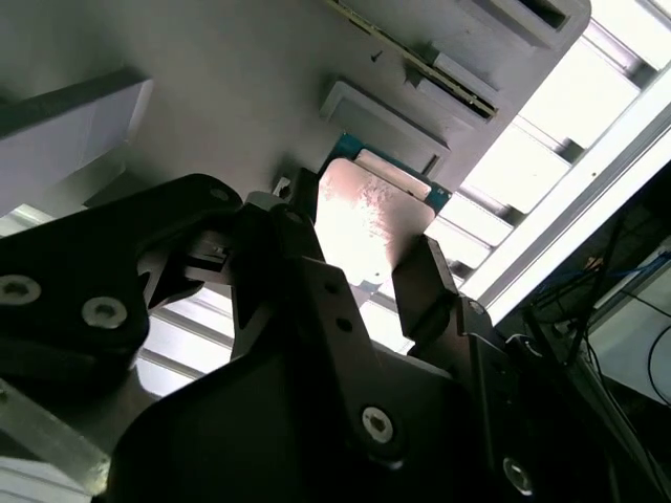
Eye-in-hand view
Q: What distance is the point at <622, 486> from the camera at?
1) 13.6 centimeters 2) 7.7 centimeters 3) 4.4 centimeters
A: 2)
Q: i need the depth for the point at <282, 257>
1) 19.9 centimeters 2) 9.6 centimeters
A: 2)
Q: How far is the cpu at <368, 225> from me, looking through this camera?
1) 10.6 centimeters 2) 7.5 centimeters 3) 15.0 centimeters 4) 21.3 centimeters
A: 3)
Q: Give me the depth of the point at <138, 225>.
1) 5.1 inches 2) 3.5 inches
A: 2)
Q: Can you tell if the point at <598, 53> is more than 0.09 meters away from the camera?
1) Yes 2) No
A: 1)
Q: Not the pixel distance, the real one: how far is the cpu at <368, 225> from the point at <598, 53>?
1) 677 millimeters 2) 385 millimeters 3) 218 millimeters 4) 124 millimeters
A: 4)
